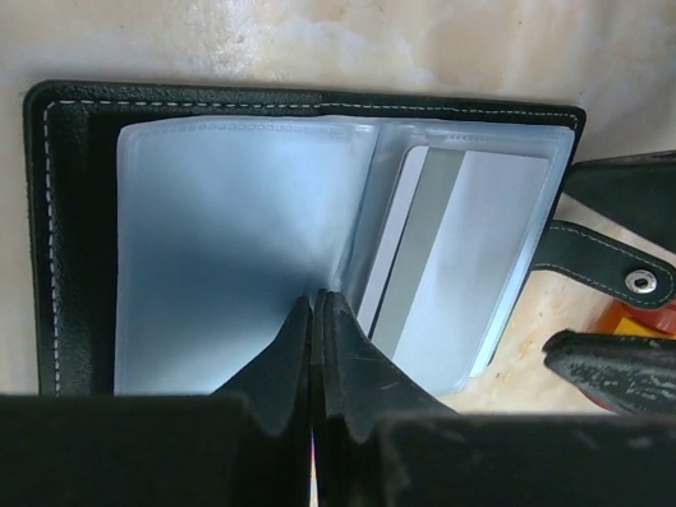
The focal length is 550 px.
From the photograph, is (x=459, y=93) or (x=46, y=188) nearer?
(x=46, y=188)

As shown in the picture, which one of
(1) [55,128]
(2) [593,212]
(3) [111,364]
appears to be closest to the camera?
(1) [55,128]

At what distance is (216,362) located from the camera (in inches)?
5.53

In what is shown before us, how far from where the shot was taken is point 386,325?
165mm

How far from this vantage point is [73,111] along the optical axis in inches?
3.74

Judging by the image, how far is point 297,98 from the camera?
11.9cm

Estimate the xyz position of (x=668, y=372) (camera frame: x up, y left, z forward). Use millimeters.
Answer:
(-29, -81, 137)

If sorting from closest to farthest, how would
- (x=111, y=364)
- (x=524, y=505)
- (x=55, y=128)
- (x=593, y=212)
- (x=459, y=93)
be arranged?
(x=524, y=505) → (x=55, y=128) → (x=111, y=364) → (x=459, y=93) → (x=593, y=212)

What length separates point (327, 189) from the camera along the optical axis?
5.22 inches

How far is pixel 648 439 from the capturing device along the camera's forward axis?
0.112ft

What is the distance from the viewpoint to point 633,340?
0.144m

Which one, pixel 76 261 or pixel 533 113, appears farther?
pixel 533 113

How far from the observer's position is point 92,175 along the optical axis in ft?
0.333

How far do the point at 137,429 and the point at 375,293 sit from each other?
0.124 metres

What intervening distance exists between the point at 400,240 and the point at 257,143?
0.171ft

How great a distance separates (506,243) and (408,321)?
0.128 feet

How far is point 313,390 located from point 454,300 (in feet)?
0.297

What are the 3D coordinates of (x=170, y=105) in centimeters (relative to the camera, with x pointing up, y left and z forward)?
(2.8, 3.2, 10.4)

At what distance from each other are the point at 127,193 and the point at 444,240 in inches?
3.50

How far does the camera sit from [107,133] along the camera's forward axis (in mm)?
99

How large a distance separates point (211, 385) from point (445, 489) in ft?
0.395

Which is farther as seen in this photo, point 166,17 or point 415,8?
point 415,8

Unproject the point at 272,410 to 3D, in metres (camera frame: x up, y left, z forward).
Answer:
(-0.021, 0.009, 0.074)
